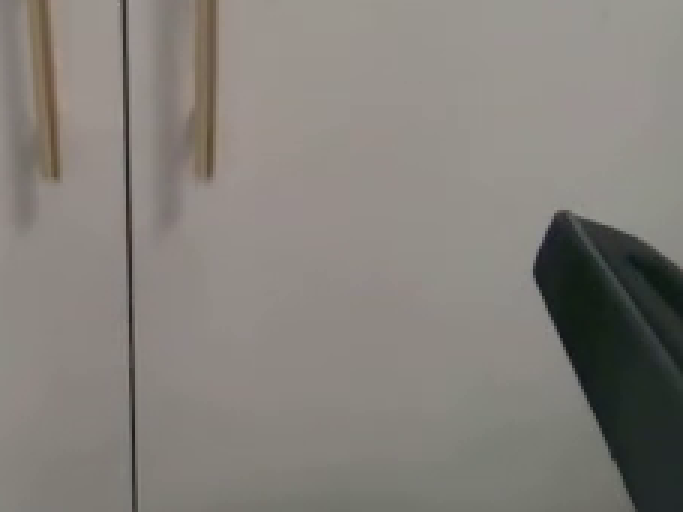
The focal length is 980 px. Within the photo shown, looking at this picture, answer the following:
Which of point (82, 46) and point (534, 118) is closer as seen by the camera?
point (82, 46)

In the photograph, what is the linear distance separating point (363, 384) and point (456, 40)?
0.216 metres

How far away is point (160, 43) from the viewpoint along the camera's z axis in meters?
0.463

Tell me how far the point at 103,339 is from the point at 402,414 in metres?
0.193

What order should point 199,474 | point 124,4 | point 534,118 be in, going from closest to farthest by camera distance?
point 124,4, point 534,118, point 199,474

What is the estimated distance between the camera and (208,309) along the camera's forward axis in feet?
1.820

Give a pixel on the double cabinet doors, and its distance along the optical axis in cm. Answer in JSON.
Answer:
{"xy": [112, 345], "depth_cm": 55.8}

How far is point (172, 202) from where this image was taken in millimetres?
512

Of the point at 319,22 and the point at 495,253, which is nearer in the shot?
the point at 319,22

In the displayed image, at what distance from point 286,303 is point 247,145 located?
0.104 metres

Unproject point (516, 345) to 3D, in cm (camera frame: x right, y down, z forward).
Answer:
(9.8, 5.3, 60.9)

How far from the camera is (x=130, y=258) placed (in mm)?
530

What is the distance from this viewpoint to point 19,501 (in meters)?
0.616

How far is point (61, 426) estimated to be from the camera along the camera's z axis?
0.586m

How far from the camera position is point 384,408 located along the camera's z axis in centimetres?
62.0

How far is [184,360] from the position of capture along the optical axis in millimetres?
573

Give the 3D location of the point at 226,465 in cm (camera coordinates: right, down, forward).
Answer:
(-7.4, 13.4, 62.6)
